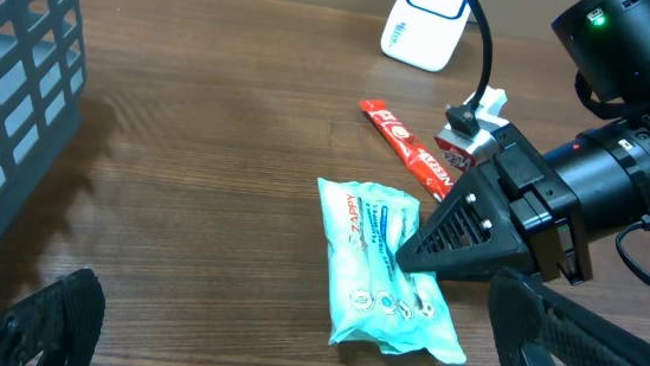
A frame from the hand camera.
Q1. In the tool frame, where vertically is the grey basket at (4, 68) compared with the gripper's line of pointing?
(A) down 0.027 m
(B) up 0.027 m
A1. (B)

